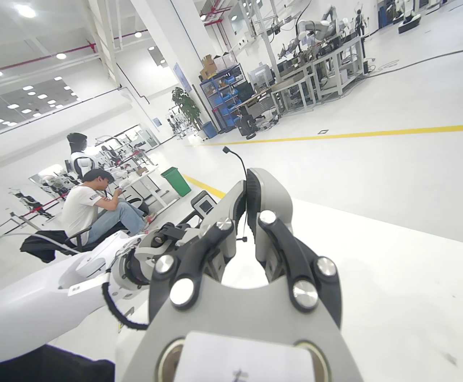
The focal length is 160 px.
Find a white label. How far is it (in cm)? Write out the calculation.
Position in the image: (246, 356)
Edges: (180, 356), (311, 356)
Span in the image = 311 - 180 = 131 px
Actual span: about 3.5 cm
Depth = focal length * actual span / span in the image = 160 * 3.5 / 131 = 4.3 cm
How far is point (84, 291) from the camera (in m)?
0.200
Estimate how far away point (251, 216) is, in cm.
11.3
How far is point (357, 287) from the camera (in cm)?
29.2
